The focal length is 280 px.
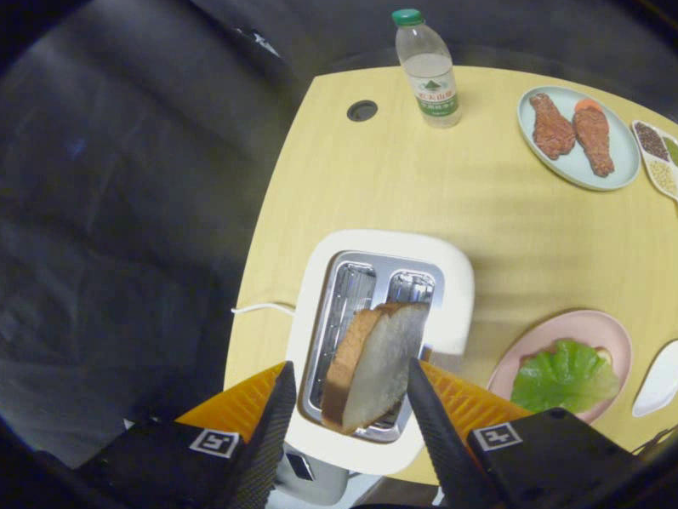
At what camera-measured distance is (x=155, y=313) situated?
1.875 ft

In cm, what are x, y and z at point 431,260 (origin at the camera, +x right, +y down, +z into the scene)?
(5.9, 0.5, 17.2)

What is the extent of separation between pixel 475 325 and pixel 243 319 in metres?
0.365

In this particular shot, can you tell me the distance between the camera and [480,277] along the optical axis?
0.997 feet

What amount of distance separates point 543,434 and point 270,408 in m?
0.100

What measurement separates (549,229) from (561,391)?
230mm

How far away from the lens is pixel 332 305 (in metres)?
0.202

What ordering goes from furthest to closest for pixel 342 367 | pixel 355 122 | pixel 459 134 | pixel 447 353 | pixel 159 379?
1. pixel 159 379
2. pixel 355 122
3. pixel 459 134
4. pixel 447 353
5. pixel 342 367

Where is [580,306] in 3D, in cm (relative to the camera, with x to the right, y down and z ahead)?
(29.2, 7.1, 23.9)

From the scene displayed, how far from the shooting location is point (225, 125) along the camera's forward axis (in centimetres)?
51.7

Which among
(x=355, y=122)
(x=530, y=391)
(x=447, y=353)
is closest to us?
(x=447, y=353)

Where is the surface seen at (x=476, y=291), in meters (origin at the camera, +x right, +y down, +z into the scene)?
(0.164, 0.050, 0.303)

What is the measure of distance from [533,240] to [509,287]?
74 mm

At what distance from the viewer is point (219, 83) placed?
44.2 centimetres

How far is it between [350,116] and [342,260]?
0.367 m

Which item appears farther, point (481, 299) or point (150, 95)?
point (150, 95)

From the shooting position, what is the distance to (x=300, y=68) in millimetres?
516

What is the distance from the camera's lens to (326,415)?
131 millimetres

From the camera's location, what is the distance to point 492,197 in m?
0.314

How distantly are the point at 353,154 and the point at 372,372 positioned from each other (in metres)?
0.375

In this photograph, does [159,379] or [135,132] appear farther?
[159,379]

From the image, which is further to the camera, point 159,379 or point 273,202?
point 159,379

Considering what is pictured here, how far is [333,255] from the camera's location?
0.205 meters
